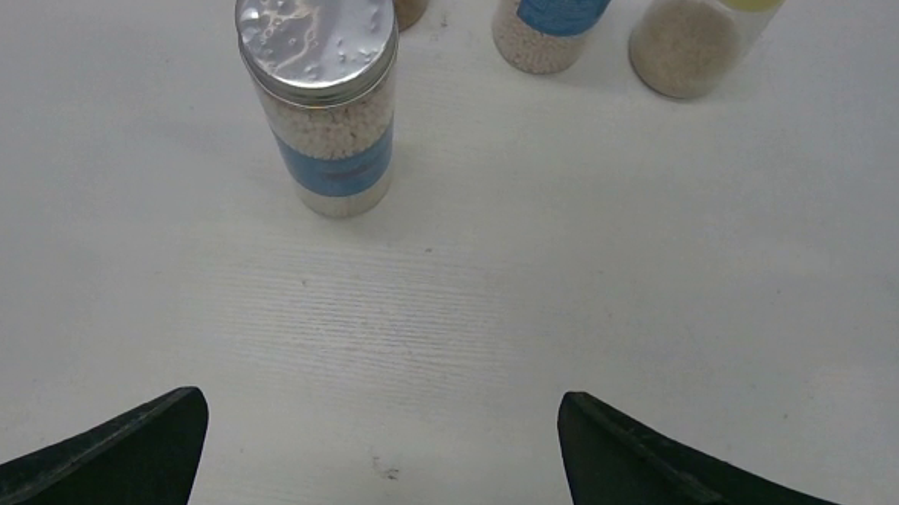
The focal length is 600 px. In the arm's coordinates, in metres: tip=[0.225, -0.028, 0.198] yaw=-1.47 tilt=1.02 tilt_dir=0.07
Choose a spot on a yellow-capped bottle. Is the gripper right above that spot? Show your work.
Yellow-capped bottle: pixel (707, 17)
Spot straight below the gripper: (376, 411)
Gap right in the image ≈ 0.167 m
Gap up in the image ≈ 0.201 m
Image right, in the arm's axes = (cos(yaw), sin(yaw)) = (cos(-1.47), sin(-1.47)) = (0.101, -0.995)
Image up, in the arm's axes = (-sin(yaw), cos(yaw)) = (0.995, 0.101)
Move = gap right * image right + gap up * image up = 0.167 * (0.101, -0.995) + 0.201 * (0.995, 0.101) = (0.217, -0.146) m
Goal = tip + move = (0.225, -0.028) + (0.217, -0.146) = (0.442, -0.174) m
Length of the move = sqrt(0.217^2 + (-0.146)^2) = 0.262 m
Lined up (within 0.02 m)? 0.262 >= 0.02, so no
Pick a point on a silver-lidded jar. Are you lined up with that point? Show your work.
Silver-lidded jar: pixel (316, 22)
Spot straight below the gripper: (376, 411)
Gap right in the image ≈ -0.023 m
Gap up in the image ≈ 0.131 m
Image right, in the arm's axes = (cos(yaw), sin(yaw)) = (cos(-1.47), sin(-1.47)) = (0.101, -0.995)
Image up, in the arm's axes = (-sin(yaw), cos(yaw)) = (0.995, 0.101)
Move = gap right * image right + gap up * image up = -0.023 * (0.101, -0.995) + 0.131 * (0.995, 0.101) = (0.128, 0.036) m
Goal = tip + move = (0.225, -0.028) + (0.128, 0.036) = (0.353, 0.008) m
Length of the move = sqrt(0.128^2 + 0.036^2) = 0.133 m
Lined up (within 0.02 m)? 0.133 >= 0.02, so no
